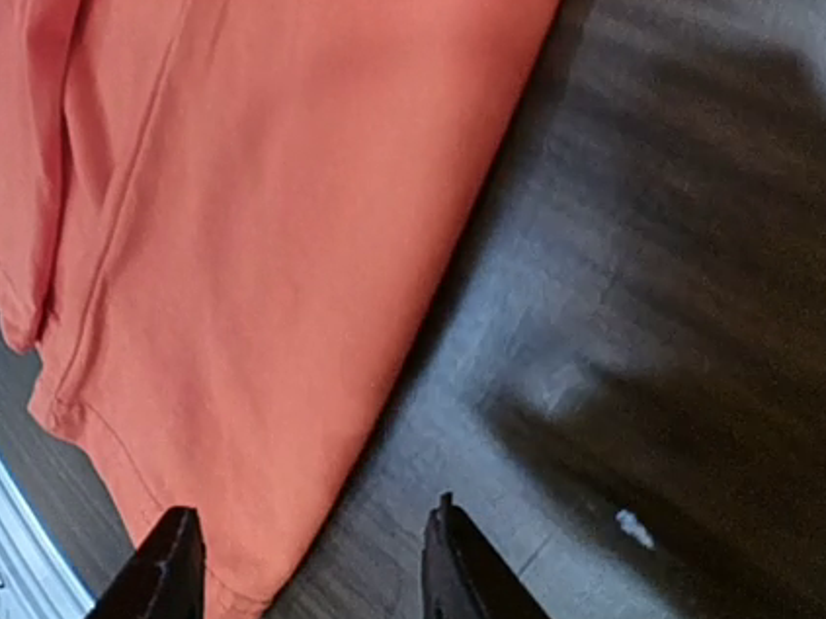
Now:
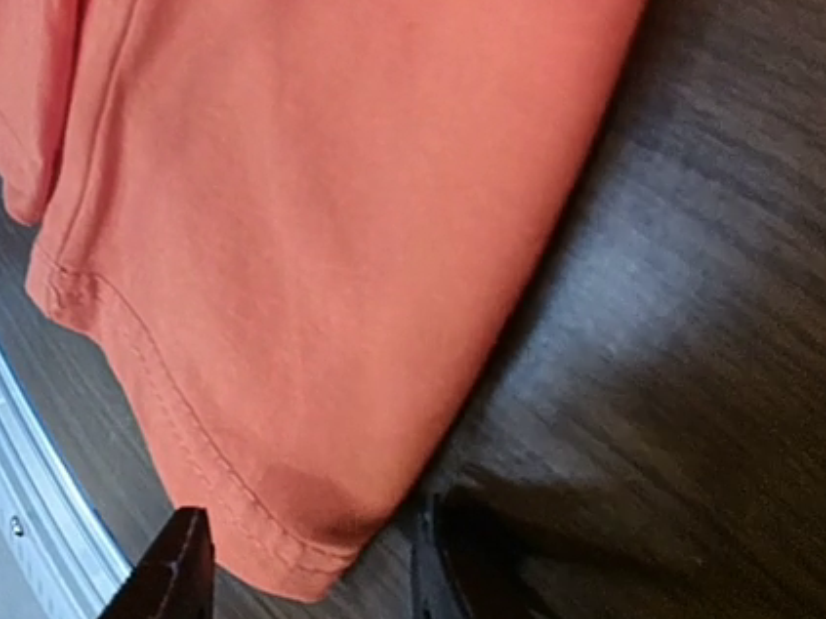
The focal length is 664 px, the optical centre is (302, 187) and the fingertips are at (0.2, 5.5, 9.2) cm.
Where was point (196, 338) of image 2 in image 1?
[160, 456]
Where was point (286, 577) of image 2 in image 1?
[224, 615]
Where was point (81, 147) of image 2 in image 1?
[75, 319]
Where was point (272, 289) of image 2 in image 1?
[212, 431]
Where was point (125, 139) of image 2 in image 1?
[108, 317]
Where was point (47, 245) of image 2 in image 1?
[49, 383]
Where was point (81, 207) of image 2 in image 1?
[75, 360]
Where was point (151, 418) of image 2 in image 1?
[128, 508]
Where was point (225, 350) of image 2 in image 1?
[180, 466]
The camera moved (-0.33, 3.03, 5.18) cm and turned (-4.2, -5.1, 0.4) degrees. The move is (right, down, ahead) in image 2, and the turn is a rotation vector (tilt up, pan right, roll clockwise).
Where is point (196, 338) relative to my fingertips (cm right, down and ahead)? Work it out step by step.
Same point in image 1: (160, 456)
Lens distortion: too large to triangulate
Depth by eye ≈ 11.5 cm
Right of the camera = (x - centre x) · depth / focal length = (196 - 302) · 11.5 / 664 = -1.8 cm
Down from the camera = (y - centre y) · depth / focal length = (338 - 187) · 11.5 / 664 = 2.6 cm
From the fingertips = (right, down, depth) - fingertips = (-1.8, 2.6, 11.5) - (0.2, 5.5, 9.2) = (-2.0, -2.9, 2.3) cm
Between the fingers? no
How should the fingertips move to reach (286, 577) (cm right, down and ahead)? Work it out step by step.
Same point in image 1: (224, 615)
Lens distortion: too large to triangulate
Depth by eye ≈ 10.3 cm
Right of the camera ≈ -0.3 cm
Down from the camera ≈ 6.9 cm
From the fingertips = (right, down, depth) - fingertips = (-0.3, 6.9, 10.3) - (0.2, 5.5, 9.2) = (-0.5, 1.4, 1.1) cm
Between the fingers? maybe
